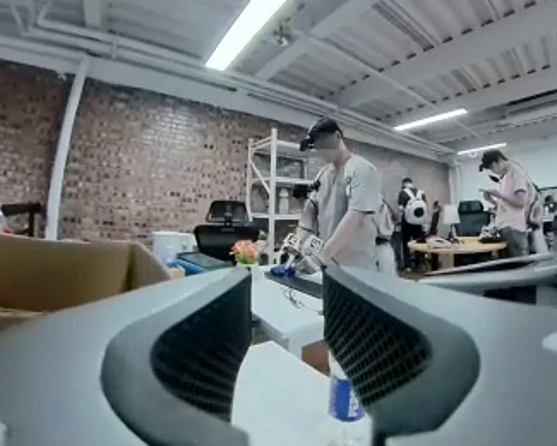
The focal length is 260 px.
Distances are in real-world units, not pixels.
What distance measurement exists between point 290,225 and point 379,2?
291.9cm

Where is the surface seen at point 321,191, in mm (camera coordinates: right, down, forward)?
(251, -180, 1511)

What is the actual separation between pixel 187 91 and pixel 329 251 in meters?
2.610

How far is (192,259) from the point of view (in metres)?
1.099

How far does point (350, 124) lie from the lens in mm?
4128

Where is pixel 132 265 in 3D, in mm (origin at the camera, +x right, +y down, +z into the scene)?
(-231, 77, 402)

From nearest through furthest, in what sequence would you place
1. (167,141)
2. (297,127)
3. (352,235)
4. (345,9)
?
(352,235)
(345,9)
(167,141)
(297,127)

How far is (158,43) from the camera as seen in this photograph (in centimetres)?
240.4

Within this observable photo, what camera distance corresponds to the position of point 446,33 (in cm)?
197.8

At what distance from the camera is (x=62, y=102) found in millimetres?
2044

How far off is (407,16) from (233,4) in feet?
5.712

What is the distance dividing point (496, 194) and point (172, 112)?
3.548m

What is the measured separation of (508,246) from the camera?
1888mm

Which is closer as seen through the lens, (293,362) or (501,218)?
(293,362)

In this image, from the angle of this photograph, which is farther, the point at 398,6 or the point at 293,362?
the point at 398,6

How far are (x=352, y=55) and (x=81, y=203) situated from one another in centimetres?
349.4

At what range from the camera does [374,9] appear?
5.807 feet

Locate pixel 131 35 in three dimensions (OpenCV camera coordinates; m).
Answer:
(-1.760, -2.016, 2.205)

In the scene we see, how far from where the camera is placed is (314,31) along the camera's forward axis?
1.768 m

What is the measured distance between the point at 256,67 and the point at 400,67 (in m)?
1.886

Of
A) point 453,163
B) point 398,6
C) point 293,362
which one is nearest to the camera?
point 293,362

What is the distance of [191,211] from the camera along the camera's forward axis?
2.963 meters

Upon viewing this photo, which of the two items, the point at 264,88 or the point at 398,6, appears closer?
the point at 398,6
